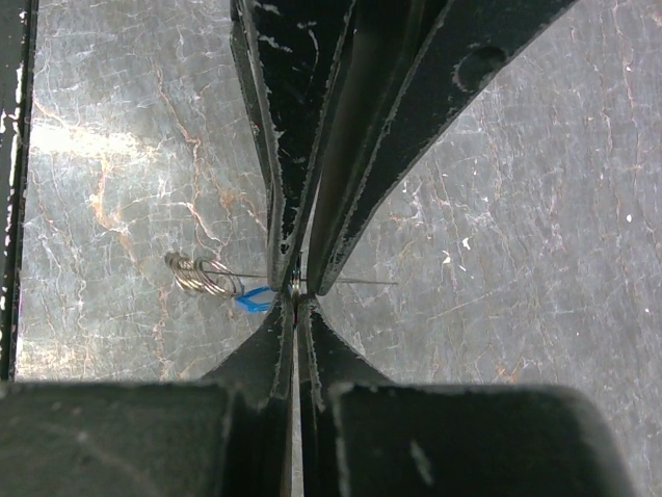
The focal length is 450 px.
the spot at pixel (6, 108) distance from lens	11 inches.
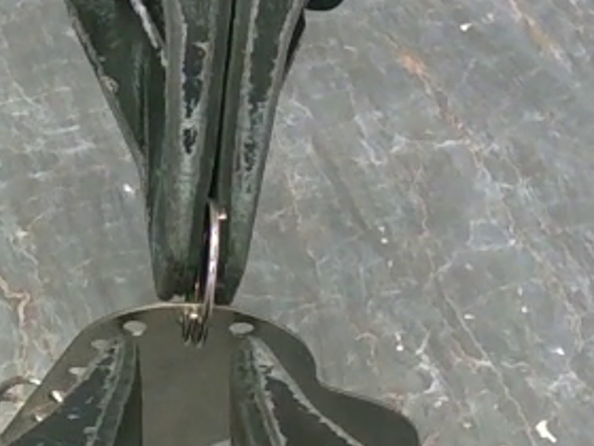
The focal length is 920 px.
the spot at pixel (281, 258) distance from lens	18 inches.
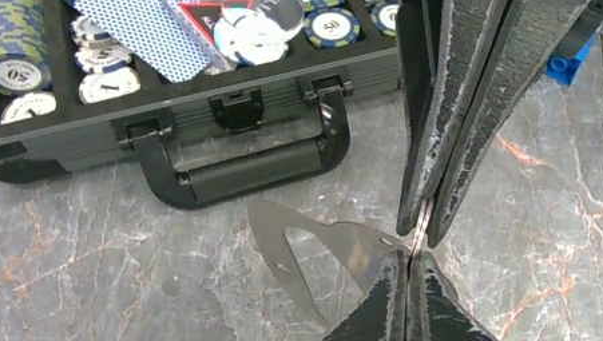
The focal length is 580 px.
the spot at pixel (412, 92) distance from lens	7 inches.
